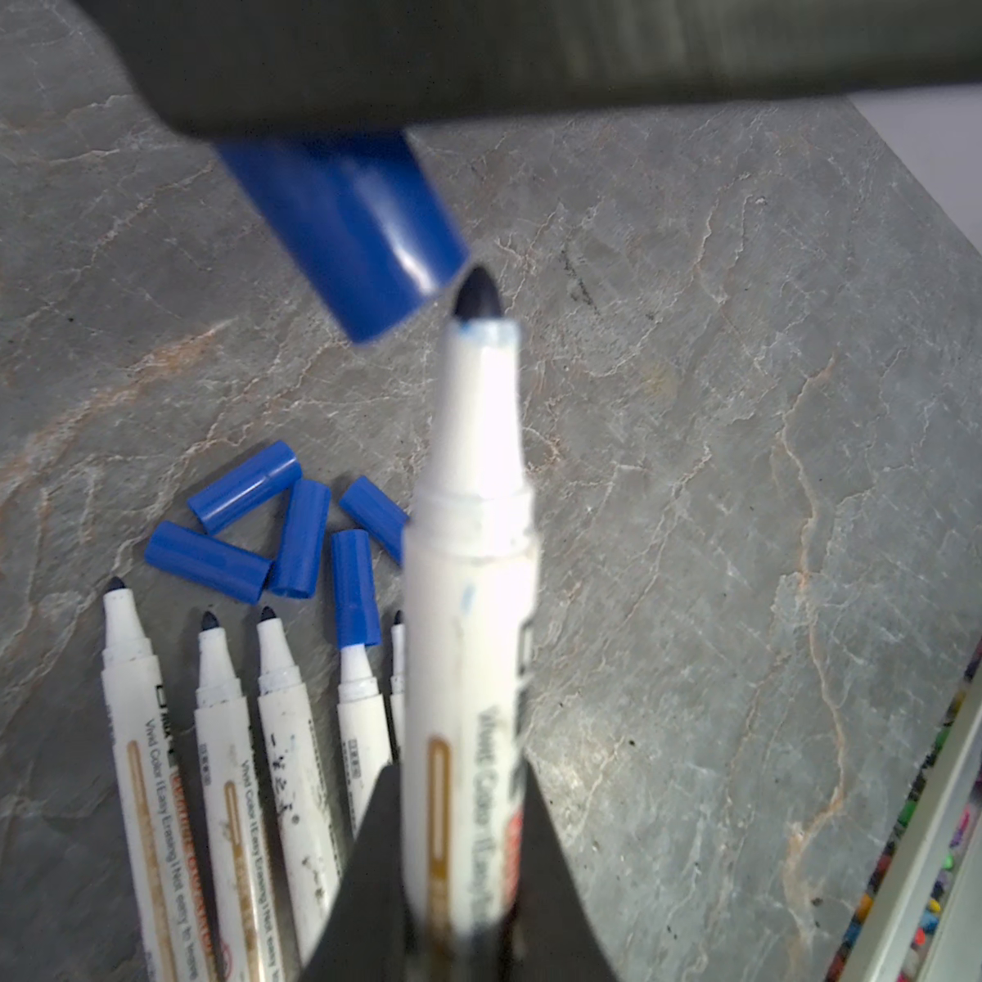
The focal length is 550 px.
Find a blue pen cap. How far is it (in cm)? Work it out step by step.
Position in the image: (232, 570)
Endpoints: (149, 540), (263, 583)
Span in pixels = sqrt((263 - 149)^2 + (583 - 540)^2) = 122 px
True span ≈ 3.4 cm
Depth = focal length * true span / span in pixels = 550 * 3.4 / 122 = 15.3 cm
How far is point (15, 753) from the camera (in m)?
0.143
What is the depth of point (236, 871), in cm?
14.1
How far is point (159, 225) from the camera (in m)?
0.204
